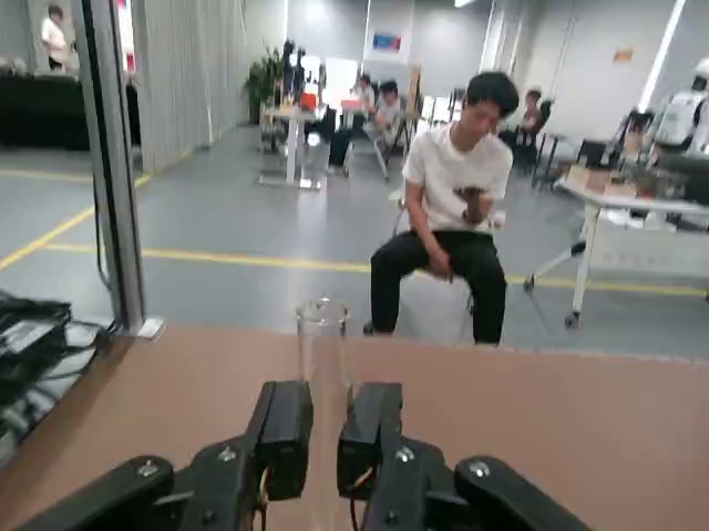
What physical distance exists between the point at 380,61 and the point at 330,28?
2.637 ft

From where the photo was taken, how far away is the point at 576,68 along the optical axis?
5.360 metres

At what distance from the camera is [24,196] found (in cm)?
331.6

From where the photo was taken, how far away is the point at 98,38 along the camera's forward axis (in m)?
0.523

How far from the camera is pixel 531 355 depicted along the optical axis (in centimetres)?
76.5

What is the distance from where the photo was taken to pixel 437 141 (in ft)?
5.722

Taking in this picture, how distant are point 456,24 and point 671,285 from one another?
431.1cm

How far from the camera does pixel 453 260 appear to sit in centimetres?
178.7

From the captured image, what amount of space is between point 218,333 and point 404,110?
4985 mm

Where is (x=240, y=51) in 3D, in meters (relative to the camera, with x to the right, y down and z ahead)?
(-1.707, -3.197, 6.210)

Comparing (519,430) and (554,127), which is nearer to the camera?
(519,430)

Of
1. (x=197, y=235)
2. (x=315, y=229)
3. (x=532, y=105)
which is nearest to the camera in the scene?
(x=197, y=235)

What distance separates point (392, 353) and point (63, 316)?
52.7 cm

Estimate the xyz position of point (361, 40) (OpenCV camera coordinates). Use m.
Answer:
(0.051, -3.159, 5.845)

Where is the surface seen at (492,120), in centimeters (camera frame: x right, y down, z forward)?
(48.6, -54.4, 154.4)

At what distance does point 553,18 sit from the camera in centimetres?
537.3

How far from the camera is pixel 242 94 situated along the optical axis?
6538 mm

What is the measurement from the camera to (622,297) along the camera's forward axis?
2.886 meters

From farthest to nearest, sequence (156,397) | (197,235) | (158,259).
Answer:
(197,235)
(158,259)
(156,397)

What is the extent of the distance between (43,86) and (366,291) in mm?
4019

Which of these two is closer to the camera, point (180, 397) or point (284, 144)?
point (180, 397)

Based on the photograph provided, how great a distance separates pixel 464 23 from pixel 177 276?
16.989ft

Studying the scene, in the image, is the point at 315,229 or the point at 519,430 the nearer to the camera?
the point at 519,430
